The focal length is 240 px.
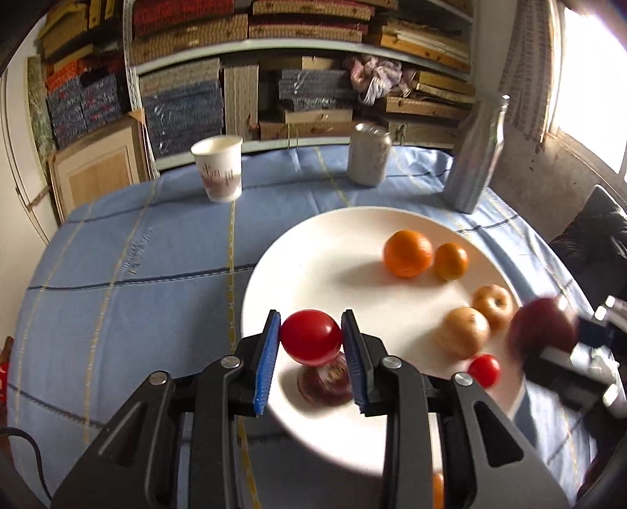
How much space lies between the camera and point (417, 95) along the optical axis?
0.97m

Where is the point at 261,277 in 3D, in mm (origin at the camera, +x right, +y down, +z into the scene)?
(-38, 16, 188)

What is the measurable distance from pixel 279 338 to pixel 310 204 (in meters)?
0.24

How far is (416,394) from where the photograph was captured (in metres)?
0.06

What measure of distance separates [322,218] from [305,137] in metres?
1.04

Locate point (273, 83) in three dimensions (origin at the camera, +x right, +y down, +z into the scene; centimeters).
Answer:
(-18.5, -88.7, 97.7)

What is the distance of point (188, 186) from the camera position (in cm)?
35.9

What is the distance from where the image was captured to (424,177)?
41.1 centimetres

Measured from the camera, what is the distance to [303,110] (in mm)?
1011

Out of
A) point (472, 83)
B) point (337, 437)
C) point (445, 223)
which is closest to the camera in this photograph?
point (337, 437)

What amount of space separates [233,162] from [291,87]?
3.025 feet

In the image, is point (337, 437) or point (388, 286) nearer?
point (337, 437)

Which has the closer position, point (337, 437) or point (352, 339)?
point (352, 339)

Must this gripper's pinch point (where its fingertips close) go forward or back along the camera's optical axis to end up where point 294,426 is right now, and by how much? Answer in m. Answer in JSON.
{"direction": "back", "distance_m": 0.018}

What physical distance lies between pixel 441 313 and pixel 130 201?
49.3 cm

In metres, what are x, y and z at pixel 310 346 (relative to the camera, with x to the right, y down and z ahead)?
(0.000, 0.041, 0.107)

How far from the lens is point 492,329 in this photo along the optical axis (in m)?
0.16

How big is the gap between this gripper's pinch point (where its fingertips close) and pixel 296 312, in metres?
0.02

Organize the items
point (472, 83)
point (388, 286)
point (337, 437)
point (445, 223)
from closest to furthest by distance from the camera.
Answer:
point (337, 437), point (388, 286), point (445, 223), point (472, 83)

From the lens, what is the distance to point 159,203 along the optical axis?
32.9 centimetres

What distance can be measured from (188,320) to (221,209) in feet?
0.58

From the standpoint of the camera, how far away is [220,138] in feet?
1.01

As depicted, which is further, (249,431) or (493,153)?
(493,153)

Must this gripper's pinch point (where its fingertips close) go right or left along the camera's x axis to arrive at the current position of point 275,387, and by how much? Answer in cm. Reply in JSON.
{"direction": "left", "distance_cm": 2.1}

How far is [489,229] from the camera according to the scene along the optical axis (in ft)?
1.02

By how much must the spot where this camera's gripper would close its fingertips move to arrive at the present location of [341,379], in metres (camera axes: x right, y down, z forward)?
(0.021, 0.043, 0.010)

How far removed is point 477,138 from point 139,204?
55.0 centimetres
